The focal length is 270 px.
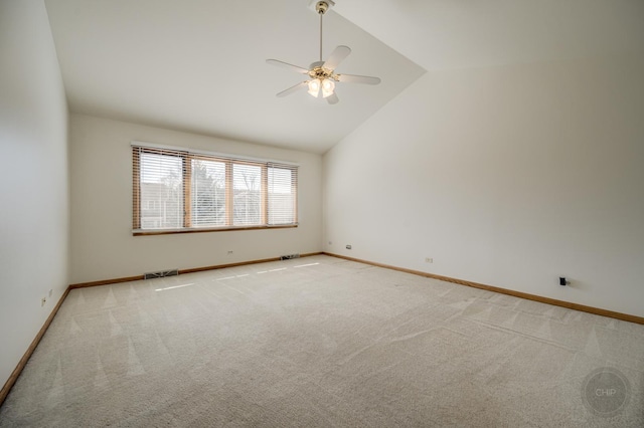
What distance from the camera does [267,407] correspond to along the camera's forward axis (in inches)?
63.4

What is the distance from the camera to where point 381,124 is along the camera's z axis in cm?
538

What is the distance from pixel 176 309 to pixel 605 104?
5411mm

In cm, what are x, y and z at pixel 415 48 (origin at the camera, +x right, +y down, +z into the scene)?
(126, -224, 369)

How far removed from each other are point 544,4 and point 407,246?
3.61 meters

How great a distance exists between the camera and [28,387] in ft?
5.83

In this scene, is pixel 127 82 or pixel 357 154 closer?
pixel 127 82

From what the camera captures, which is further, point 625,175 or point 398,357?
point 625,175

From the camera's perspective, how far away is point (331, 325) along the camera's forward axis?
2768 millimetres

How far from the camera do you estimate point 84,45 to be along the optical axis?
2916 millimetres

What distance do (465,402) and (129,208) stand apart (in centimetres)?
489

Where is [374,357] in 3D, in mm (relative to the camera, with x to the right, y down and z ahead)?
(422, 1145, 2174)

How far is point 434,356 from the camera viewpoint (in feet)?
7.22

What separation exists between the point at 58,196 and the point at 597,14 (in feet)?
19.1

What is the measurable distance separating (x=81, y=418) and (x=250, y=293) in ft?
7.45

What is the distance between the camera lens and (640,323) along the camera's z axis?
2859 mm

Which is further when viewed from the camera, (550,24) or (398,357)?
(550,24)

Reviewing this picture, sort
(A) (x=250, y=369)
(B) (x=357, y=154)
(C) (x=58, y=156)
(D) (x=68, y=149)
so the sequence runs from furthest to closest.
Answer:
(B) (x=357, y=154)
(D) (x=68, y=149)
(C) (x=58, y=156)
(A) (x=250, y=369)

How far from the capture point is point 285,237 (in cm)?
622

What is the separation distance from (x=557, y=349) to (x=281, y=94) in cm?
354

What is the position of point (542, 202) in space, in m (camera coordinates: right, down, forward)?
(2.84, -0.15, 3.50)

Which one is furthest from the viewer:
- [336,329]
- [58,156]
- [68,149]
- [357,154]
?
[357,154]

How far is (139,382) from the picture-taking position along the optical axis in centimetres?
184
